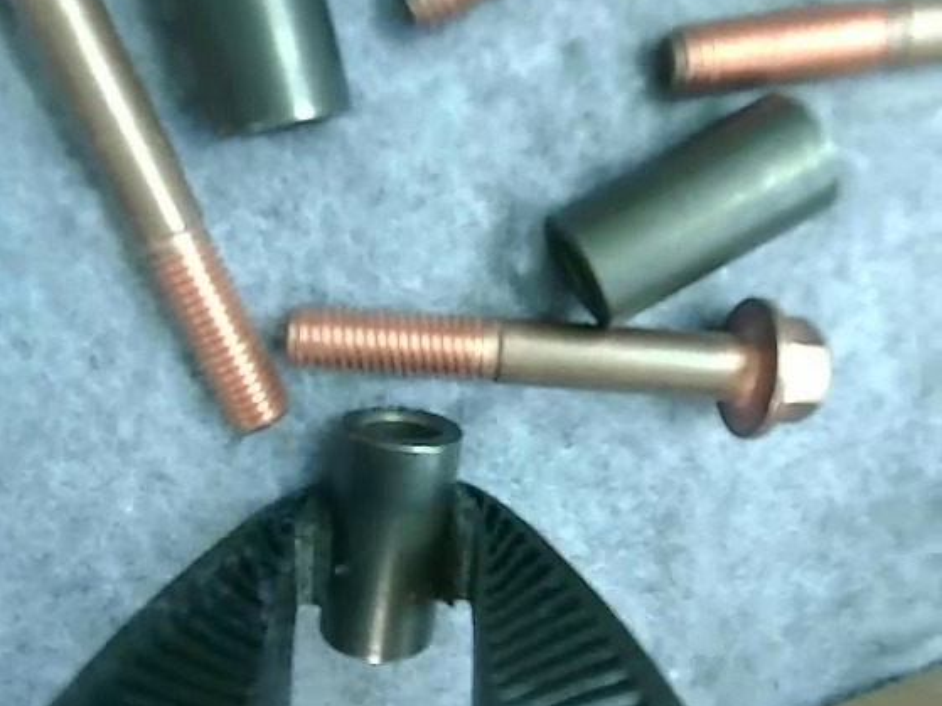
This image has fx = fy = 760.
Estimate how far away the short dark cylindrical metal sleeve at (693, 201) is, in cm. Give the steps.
Real size ≈ 1.6 cm
Opposite edges: (667, 154), (727, 261)
Size in the image = √((727 - 667)² + (261 - 154)²) = 123 px
Distance = focal length · real size / size in the image = 760 · 1.6 / 123 = 9.9 cm
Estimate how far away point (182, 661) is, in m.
0.085
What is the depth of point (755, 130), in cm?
9.7
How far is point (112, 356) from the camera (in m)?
0.109
